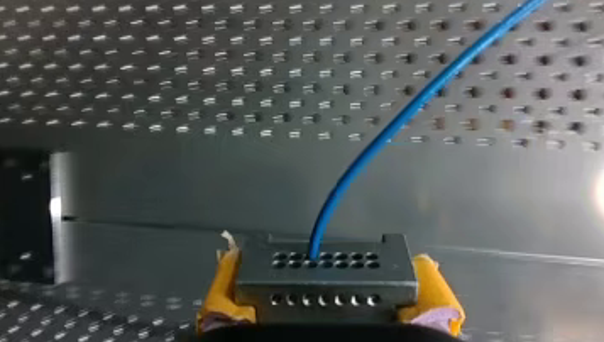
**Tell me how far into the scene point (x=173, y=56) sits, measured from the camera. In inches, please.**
14.0

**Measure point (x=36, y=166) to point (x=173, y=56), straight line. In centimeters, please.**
13.0

